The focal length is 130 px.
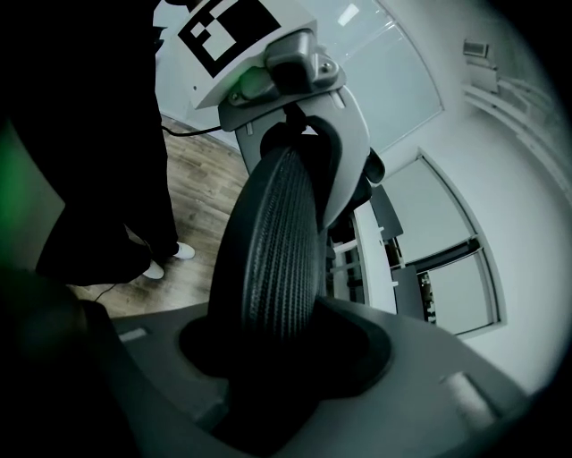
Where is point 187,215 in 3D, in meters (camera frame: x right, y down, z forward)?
(-0.875, -0.108, 1.048)

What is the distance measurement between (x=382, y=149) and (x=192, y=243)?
2.557 meters

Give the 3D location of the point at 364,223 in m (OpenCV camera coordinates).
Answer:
(0.784, -0.041, 1.241)

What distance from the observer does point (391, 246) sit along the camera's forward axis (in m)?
1.481

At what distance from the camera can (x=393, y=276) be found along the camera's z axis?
115.3 centimetres

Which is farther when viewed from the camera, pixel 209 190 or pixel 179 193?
pixel 209 190

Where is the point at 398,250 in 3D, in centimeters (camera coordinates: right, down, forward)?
(141.0, 28.6, 140.0)

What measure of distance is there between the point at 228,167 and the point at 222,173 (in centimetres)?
13.9

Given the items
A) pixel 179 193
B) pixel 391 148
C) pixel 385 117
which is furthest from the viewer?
pixel 391 148

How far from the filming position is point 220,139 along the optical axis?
1586mm

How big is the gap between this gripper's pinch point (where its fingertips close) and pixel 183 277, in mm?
1124

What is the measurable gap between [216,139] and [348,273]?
283.4 cm

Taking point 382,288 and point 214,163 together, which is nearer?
point 382,288

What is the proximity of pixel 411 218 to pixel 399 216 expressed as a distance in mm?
175

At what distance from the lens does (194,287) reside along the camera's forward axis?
0.874 meters

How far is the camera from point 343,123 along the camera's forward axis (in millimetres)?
67

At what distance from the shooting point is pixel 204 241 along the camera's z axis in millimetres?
1061

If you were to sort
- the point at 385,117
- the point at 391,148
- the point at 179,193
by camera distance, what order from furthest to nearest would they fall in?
1. the point at 391,148
2. the point at 385,117
3. the point at 179,193

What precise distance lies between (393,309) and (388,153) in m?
2.016

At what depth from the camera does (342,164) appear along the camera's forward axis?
0.258 feet

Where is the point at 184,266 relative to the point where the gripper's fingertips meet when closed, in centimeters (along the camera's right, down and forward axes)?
(-78.1, 25.0, 78.6)

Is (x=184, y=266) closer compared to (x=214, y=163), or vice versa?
(x=184, y=266)

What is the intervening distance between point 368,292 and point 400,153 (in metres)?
2.022

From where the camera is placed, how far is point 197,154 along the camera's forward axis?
1.319 metres

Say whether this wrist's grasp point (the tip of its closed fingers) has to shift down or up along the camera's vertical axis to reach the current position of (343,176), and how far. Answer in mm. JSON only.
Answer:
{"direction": "up", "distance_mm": 87}

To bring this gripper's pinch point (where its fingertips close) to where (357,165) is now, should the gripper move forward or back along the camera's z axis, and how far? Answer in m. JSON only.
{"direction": "back", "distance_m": 0.029}

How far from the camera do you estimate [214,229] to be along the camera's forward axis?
1163mm
